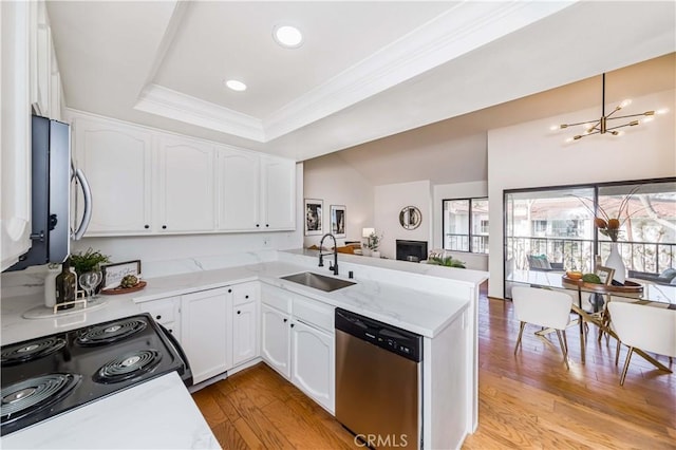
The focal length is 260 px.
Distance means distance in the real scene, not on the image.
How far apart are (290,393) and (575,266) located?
4.64 metres

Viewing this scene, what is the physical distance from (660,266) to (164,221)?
19.7 feet

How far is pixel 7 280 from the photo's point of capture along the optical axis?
1859mm

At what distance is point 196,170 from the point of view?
2.60 m

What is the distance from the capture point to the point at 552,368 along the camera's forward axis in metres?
2.56

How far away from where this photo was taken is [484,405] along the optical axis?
6.81 feet

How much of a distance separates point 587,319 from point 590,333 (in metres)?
0.81

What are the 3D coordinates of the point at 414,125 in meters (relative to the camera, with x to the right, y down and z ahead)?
(0.70, -0.91, 2.34)

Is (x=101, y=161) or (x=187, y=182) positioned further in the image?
(x=187, y=182)

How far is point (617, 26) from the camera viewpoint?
1.15 metres

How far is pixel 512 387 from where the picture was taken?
2285 mm

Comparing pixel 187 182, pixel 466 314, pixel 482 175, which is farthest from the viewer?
pixel 482 175

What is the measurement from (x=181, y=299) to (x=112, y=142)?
1.43m

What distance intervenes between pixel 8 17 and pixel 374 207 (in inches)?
297

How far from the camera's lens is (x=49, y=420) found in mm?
750

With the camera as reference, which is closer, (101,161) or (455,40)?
(455,40)

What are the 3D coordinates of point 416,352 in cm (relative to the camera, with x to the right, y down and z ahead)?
(41, 67, 135)

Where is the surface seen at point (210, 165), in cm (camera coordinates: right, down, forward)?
(-134, -63, 269)

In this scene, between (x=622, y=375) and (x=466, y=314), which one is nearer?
(x=466, y=314)

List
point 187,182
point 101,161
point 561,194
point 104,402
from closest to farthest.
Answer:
point 104,402 < point 101,161 < point 187,182 < point 561,194

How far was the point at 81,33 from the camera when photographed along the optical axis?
1195 millimetres

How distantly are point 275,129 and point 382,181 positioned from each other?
17.2 feet

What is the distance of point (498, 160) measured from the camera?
4609 millimetres
